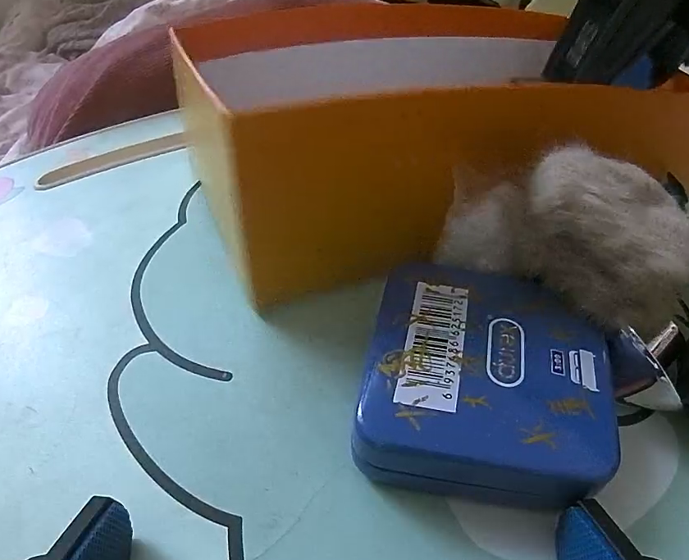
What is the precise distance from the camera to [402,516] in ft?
0.36

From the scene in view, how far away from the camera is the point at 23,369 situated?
141mm

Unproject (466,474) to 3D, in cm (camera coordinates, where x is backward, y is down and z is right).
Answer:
(-10.3, 4.2, 2.7)

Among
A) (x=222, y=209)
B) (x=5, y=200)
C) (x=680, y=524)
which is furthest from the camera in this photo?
(x=5, y=200)

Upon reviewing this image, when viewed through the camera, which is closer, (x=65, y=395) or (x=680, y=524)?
(x=680, y=524)

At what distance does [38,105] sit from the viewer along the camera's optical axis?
1.187ft

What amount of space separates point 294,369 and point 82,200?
0.15 meters

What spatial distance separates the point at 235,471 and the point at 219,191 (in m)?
0.09

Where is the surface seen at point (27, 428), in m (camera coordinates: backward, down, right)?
(-0.124, 0.041, -0.095)

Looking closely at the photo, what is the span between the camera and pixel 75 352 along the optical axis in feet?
0.48

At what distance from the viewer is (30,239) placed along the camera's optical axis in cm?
19.6

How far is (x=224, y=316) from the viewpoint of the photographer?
0.16m

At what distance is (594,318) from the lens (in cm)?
12.6

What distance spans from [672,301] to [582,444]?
47 millimetres

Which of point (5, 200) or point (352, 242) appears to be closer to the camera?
point (352, 242)

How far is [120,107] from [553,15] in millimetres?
272

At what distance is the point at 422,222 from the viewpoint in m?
0.16
